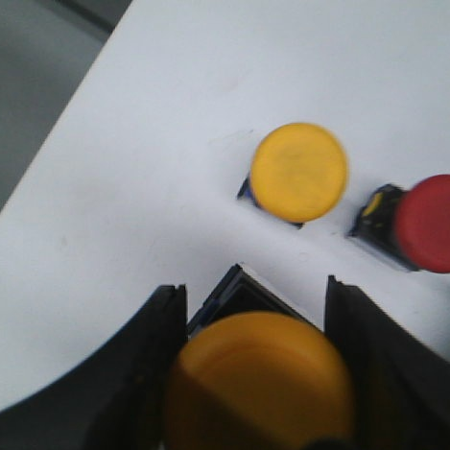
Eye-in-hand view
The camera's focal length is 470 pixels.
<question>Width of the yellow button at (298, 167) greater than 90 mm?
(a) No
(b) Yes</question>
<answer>(a) No</answer>
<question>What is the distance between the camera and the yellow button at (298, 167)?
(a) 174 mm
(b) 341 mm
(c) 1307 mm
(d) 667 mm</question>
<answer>(a) 174 mm</answer>
